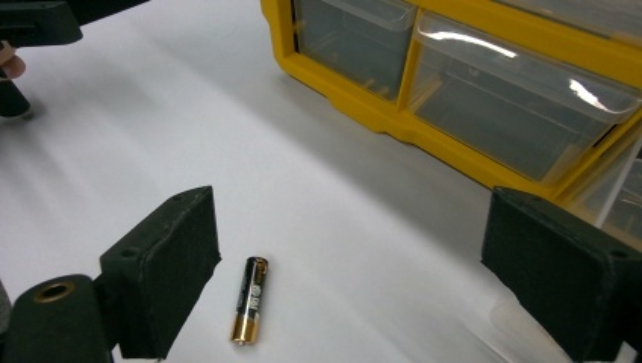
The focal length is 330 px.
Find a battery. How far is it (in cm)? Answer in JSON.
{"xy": [250, 300], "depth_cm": 18.8}
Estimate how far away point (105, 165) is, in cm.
26.6
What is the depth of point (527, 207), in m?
0.083
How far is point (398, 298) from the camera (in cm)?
19.8
